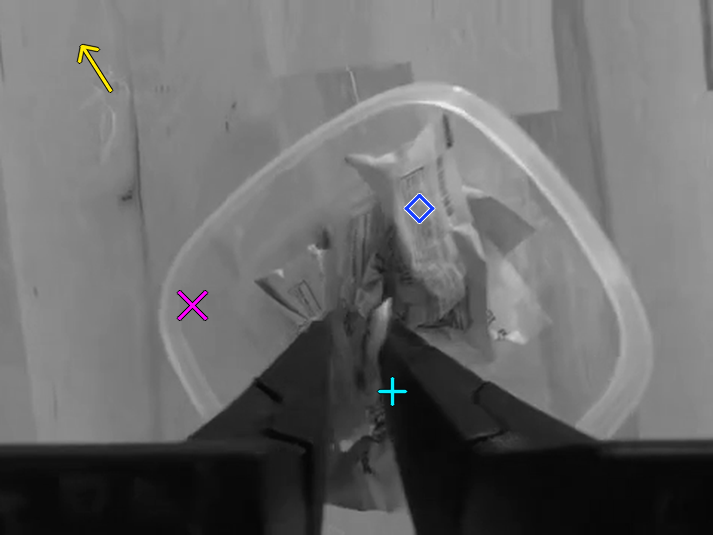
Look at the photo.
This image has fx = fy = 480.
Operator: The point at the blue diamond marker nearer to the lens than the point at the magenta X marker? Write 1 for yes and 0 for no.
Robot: 1
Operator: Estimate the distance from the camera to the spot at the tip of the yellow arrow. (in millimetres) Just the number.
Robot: 144
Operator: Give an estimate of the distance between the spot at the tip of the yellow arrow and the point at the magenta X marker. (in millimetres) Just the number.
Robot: 88
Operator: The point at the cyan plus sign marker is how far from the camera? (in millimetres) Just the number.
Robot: 95
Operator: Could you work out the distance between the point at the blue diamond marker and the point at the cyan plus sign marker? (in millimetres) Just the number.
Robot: 37
